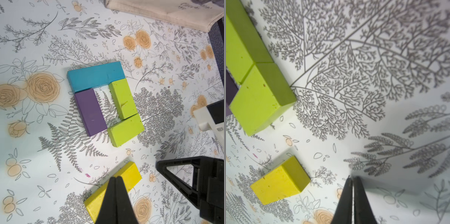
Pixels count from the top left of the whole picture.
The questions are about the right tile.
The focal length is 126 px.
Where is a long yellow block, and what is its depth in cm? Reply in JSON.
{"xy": [280, 181], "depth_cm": 11.7}
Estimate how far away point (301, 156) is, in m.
0.114
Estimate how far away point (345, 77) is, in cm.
7.3
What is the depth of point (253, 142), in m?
0.144
